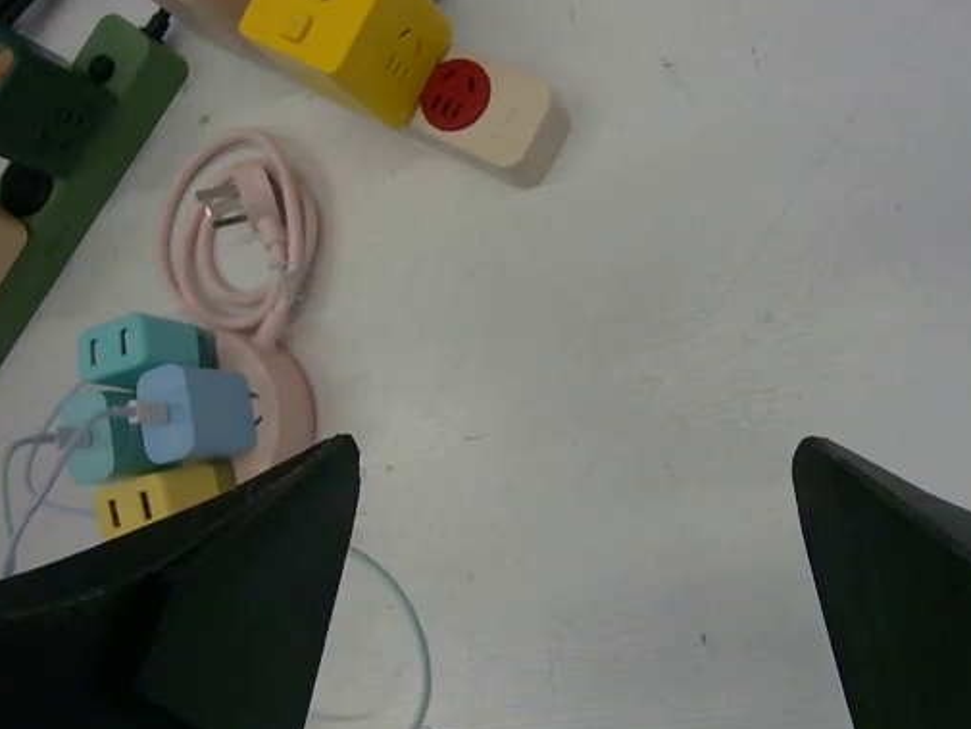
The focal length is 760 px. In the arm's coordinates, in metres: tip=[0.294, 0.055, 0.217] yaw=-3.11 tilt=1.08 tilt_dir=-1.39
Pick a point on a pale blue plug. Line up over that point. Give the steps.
Pale blue plug: at (210, 426)
Going straight down, the gripper lands at: (705, 483)
Gap right in the image ≈ -0.212 m
Gap up in the image ≈ 0.026 m
Image right, in the arm's axes = (cos(yaw), sin(yaw)) = (cos(-3.11), sin(-3.11)) = (-1.000, -0.032)
Image up, in the arm's axes = (-sin(yaw), cos(yaw)) = (0.032, -1.000)
Move = gap right · image right + gap up · image up = -0.212 · (-1.000, -0.032) + 0.026 · (0.032, -1.000) = (0.213, -0.019) m
Target = tip + move = (0.294, 0.055) + (0.213, -0.019) = (0.507, 0.036) m
Length of the move = √(0.213² + (-0.019)²) = 0.214 m
Lined up before moving (within 0.02 m)? 0.214 ≥ 0.02, so no
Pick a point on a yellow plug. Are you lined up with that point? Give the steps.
Yellow plug: at (343, 16)
Going straight down, the gripper lands at: (705, 483)
Gap right in the image ≈ -0.131 m
Gap up in the image ≈ 0.192 m
Image right, in the arm's axes = (cos(yaw), sin(yaw)) = (cos(-3.11), sin(-3.11)) = (-1.000, -0.032)
Image up, in the arm's axes = (-sin(yaw), cos(yaw)) = (0.032, -1.000)
Move = gap right · image right + gap up · image up = -0.131 · (-1.000, -0.032) + 0.192 · (0.032, -1.000) = (0.137, -0.188) m
Target = tip + move = (0.294, 0.055) + (0.137, -0.188) = (0.431, -0.133) m
Length of the move = √(0.137² + (-0.188)²) = 0.233 m
Lined up (within 0.02 m)? 0.233 ≥ 0.02, so no
